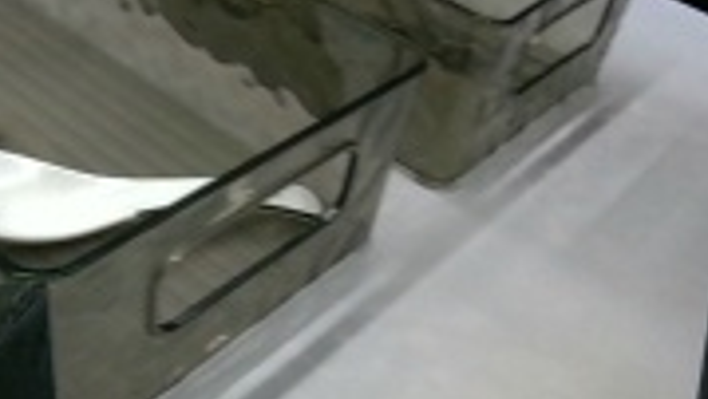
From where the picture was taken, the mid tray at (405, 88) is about 26.5 cm away.
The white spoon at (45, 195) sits 28.1 cm from the camera.
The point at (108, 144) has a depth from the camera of 33.1 cm.
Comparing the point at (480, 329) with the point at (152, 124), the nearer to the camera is the point at (480, 329).
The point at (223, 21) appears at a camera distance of 32.5 cm.
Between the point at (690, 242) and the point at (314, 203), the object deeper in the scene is the point at (690, 242).
